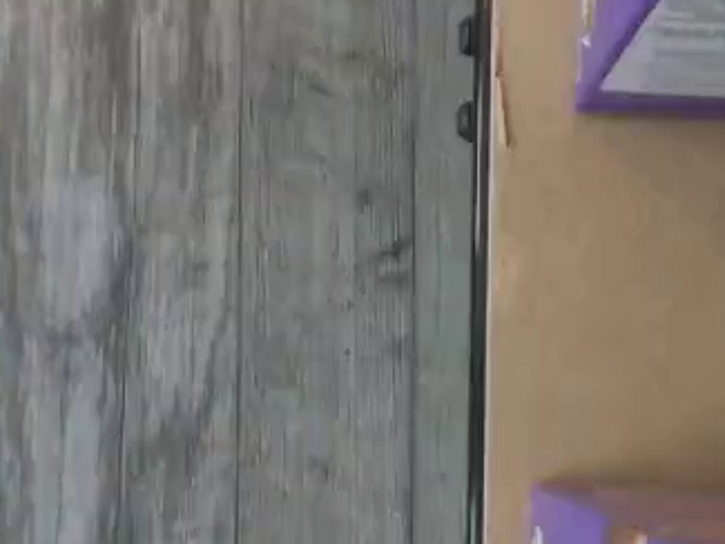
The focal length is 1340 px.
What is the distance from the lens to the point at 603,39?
0.266 meters

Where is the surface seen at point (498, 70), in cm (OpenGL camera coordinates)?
(3.1, 4.6, -31.0)

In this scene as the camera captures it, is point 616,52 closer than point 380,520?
Yes

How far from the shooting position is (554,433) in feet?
0.987

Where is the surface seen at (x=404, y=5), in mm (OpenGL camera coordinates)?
(12, 74, -381)

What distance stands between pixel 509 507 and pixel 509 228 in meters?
0.064

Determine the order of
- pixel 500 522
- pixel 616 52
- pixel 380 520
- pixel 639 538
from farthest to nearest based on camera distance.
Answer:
1. pixel 380 520
2. pixel 500 522
3. pixel 616 52
4. pixel 639 538

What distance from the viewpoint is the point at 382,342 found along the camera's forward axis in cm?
37.2

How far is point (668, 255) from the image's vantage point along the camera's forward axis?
0.303 meters

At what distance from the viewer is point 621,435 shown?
30.0 centimetres

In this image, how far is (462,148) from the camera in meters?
0.378

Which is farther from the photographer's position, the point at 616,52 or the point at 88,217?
the point at 88,217

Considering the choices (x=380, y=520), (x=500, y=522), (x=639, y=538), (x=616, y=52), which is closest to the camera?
(x=639, y=538)

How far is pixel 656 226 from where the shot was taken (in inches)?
11.97

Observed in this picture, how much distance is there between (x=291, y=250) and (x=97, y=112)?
0.063 m

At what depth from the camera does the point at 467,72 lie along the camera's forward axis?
38.0 cm

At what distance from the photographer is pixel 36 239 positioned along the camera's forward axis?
37.5 cm

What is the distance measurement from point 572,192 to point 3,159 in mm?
160

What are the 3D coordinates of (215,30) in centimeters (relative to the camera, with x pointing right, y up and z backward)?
(-3.9, 6.5, -38.0)

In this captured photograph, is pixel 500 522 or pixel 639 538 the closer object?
pixel 639 538

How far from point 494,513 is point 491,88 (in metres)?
0.098

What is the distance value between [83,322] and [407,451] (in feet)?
0.307
